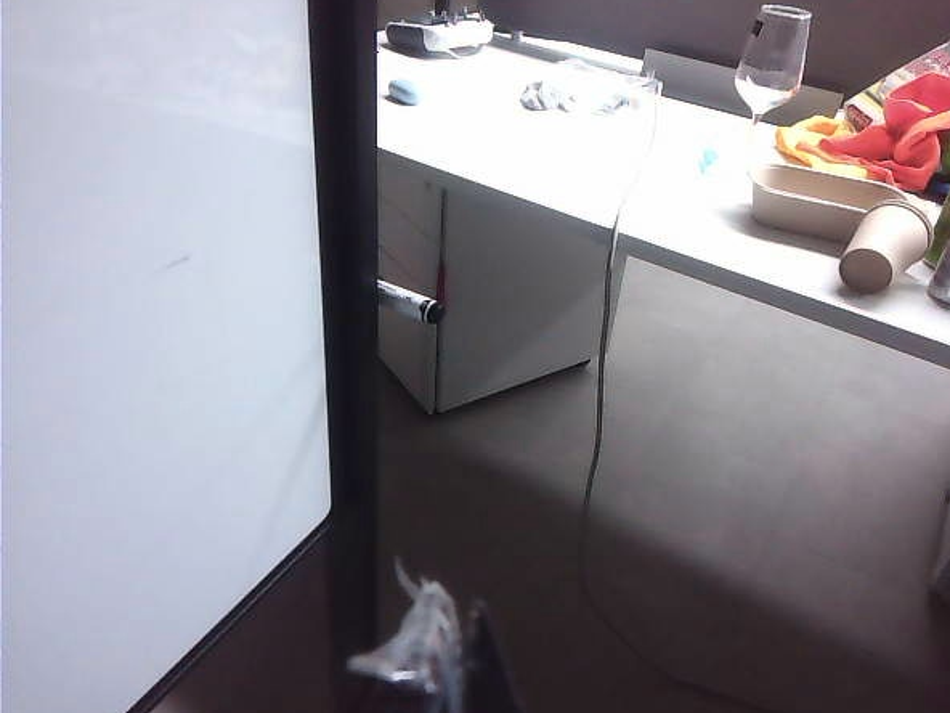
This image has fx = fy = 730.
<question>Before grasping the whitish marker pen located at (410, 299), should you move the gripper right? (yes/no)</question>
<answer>No.</answer>
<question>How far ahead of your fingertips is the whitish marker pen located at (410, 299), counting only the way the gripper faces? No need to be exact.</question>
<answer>15 in.</answer>
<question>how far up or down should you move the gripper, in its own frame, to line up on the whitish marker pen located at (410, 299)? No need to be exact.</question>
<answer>Down: 5 in.</answer>
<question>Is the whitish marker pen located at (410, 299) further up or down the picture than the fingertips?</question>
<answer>Up.</answer>
